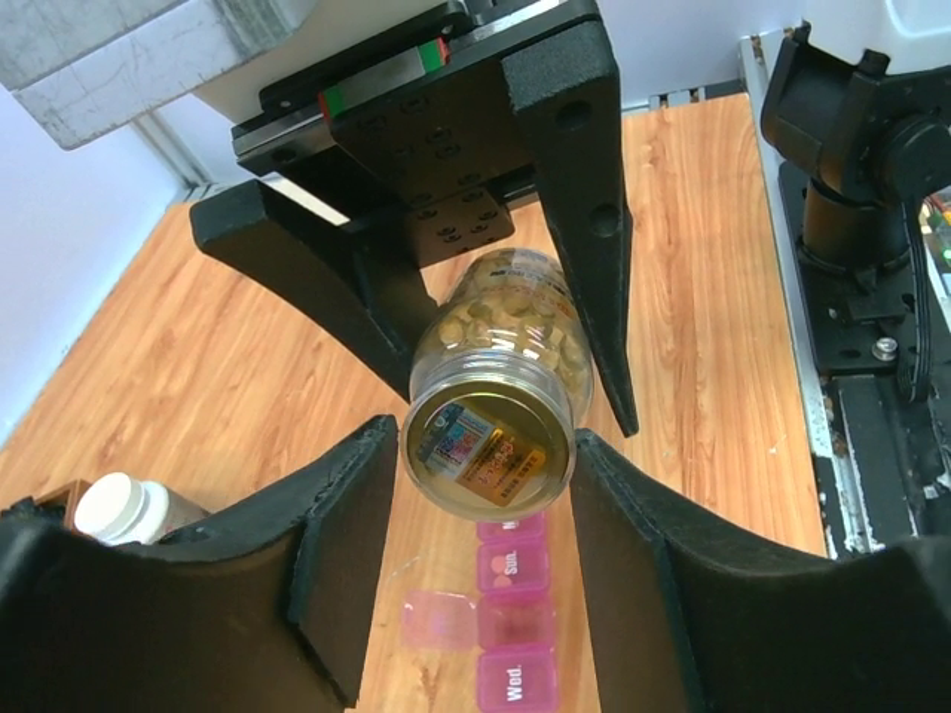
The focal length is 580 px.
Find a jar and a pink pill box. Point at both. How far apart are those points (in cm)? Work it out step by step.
Jar: pixel (500, 379), depth ~ 12.5 cm
Pink pill box: pixel (513, 565), depth ~ 31.6 cm
Offset in the image plane ~ 10.8 cm
Depth offset = 31.6 - 12.5 = 19.1 cm
Straight-line distance = sqrt(offset in the image plane**2 + depth offset**2) = sqrt(10.8**2 + 19.1**2) = 21.9 cm
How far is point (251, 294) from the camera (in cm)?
58.6
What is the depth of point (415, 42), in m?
0.12
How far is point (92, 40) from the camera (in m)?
0.07
